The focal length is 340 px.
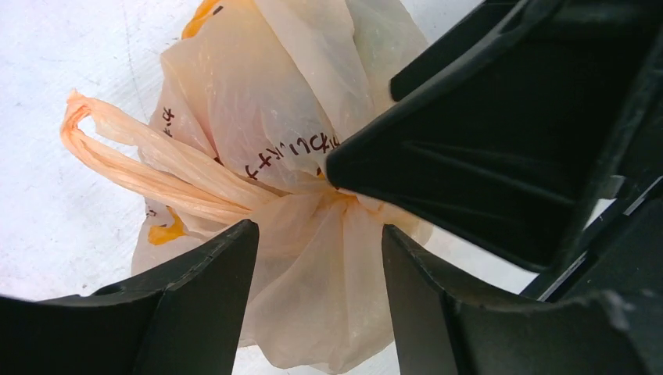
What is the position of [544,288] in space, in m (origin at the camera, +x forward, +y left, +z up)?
(0.334, -0.214, -0.097)

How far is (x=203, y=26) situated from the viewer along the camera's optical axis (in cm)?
18.9

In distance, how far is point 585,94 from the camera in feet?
0.25

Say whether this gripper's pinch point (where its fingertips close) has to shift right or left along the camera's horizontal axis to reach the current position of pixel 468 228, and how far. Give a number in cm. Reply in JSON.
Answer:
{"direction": "right", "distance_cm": 4.9}

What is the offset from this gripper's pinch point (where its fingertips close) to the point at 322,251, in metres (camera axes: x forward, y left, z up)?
(0.032, -0.001, -0.015)

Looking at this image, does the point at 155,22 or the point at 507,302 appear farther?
the point at 155,22

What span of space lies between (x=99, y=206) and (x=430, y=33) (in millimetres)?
314

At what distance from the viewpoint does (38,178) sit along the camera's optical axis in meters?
0.26

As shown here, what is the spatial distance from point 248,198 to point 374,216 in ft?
0.23

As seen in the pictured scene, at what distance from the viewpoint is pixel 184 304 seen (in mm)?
79

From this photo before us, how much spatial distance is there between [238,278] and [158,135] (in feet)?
0.33

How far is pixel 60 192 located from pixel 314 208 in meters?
0.22

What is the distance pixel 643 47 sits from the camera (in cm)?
6.4

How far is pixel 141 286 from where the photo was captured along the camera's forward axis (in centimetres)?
7.6

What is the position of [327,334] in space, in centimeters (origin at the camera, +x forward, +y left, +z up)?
(17.8, 0.1, -7.5)

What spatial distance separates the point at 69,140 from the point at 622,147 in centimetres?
22.8

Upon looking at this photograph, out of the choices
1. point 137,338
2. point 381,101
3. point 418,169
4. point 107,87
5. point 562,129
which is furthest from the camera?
point 107,87

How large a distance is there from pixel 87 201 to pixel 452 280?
286 millimetres

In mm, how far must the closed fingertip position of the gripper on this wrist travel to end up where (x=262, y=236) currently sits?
46

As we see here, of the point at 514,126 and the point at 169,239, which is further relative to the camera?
the point at 169,239

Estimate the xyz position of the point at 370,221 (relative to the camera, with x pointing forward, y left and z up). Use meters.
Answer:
(0.183, -0.022, -0.016)

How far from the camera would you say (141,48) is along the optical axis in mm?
266

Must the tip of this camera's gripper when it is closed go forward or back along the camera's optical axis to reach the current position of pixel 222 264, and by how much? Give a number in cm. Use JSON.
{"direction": "back", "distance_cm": 4.4}

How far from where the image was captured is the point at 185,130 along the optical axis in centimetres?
19.0

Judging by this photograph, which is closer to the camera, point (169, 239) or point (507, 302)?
point (507, 302)

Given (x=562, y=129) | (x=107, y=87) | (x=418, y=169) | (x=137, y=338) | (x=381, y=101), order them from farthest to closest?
(x=107, y=87) > (x=381, y=101) > (x=418, y=169) > (x=562, y=129) > (x=137, y=338)

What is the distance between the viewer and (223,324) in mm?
107
